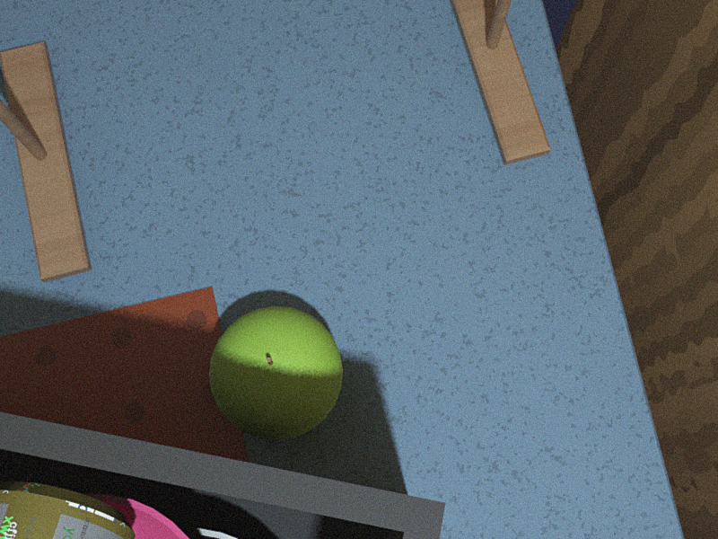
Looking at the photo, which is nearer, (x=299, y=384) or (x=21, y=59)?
(x=299, y=384)

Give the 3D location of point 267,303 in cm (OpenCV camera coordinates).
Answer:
(-5.7, 2.1, 55.9)

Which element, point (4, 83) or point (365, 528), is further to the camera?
point (4, 83)

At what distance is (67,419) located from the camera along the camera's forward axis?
1.766 ft

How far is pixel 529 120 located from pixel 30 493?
1.219ft

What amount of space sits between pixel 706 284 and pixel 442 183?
225mm

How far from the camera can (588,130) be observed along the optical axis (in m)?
0.861

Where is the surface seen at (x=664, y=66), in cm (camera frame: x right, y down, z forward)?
(22.6, -15.0, 66.5)

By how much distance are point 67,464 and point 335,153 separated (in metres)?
0.252

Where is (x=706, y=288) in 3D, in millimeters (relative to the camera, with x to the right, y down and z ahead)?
(255, 14, 659)

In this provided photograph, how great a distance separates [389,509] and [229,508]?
0.233 metres

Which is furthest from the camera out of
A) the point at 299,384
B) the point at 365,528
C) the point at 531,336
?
the point at 531,336

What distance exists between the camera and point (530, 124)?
22.70 inches

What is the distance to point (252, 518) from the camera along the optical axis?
52.1 centimetres

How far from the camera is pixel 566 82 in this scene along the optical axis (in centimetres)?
90.1

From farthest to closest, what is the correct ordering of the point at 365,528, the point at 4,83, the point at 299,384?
the point at 4,83 → the point at 365,528 → the point at 299,384

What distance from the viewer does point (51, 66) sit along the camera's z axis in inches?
23.63

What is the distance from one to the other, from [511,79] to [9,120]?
0.310 meters

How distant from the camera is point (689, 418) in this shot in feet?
2.411

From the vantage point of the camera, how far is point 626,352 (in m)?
0.551

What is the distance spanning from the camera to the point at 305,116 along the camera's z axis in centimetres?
59.1

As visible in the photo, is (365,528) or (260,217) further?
(260,217)

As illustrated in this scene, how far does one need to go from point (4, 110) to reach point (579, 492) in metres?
0.396
